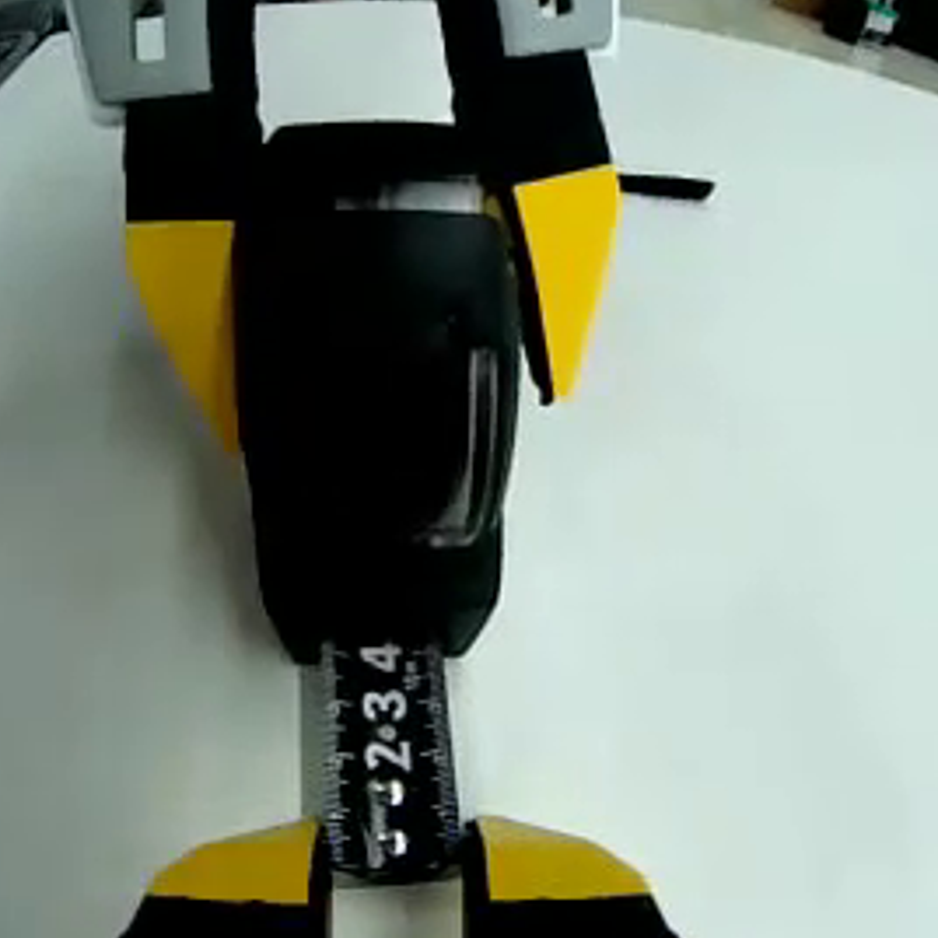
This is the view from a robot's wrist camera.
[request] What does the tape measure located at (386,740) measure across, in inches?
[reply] Somewhere near 0.9 in.
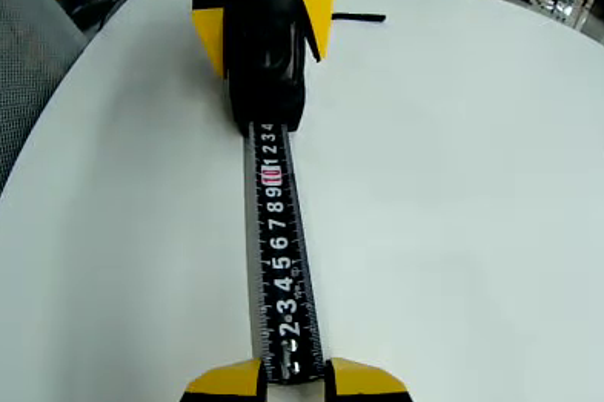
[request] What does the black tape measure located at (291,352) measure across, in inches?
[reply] Somewhere near 0.8 in.
